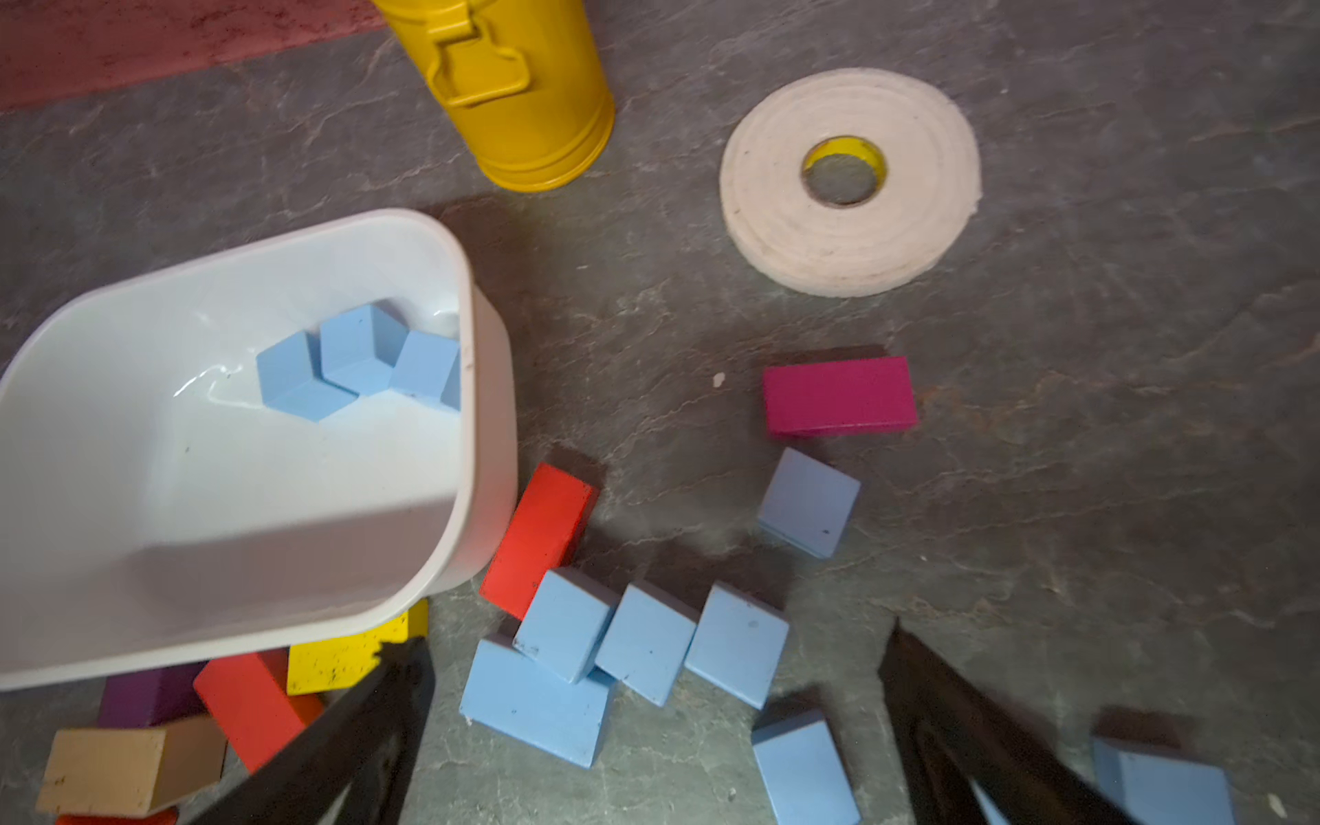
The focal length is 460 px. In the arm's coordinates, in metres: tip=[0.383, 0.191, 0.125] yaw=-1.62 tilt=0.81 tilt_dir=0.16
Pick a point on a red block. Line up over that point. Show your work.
Red block: pixel (539, 537)
Spot straight below the gripper: (701, 625)
Error right in the image ≈ -0.073 m
Error up in the image ≈ 0.031 m
Image right, in the arm's axes = (cos(yaw), sin(yaw)) = (cos(-1.62), sin(-1.62)) = (-0.049, -0.999)
Image up, in the arm's axes = (-sin(yaw), cos(yaw)) = (0.999, -0.049)
Move = error right × image right + error up × image up = -0.073 × (-0.049, -0.999) + 0.031 × (0.999, -0.049) = (0.035, 0.071) m
Target = tip + move = (0.383, 0.191) + (0.035, 0.071) = (0.418, 0.262) m
Length of the move = √(0.035² + 0.071²) = 0.079 m
Already lined up (within 0.02 m)? 0.079 ≥ 0.02, so no
